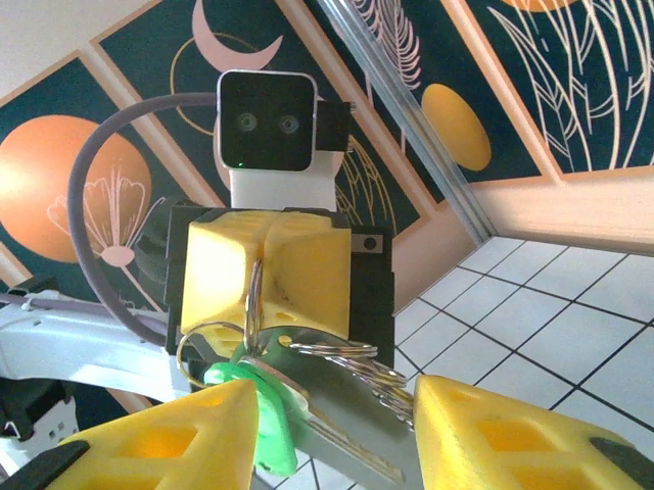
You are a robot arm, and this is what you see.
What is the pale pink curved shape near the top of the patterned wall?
It is a crescent moon design.

Is the spot located at (268, 421) nearer to the camera than the point at (553, 146), or the other way round?
spot located at (268, 421)

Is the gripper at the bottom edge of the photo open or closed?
It is open, with a gap between its two jaws.

How far back is the point at (114, 102) relative to the point at (485, 15), as seen by the camera? In centimeters, please.
21.8

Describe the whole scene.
A robot arm with a yellow gripper and a small black camera-like unit faces the viewer, with a bunch of metal rings, a key and a bright green item in front of it. Another pair of yellow jaws reaches in from the bottom edge. Behind are white tiles with dark lines and dark panels decorated with moons, circles and plant shapes.

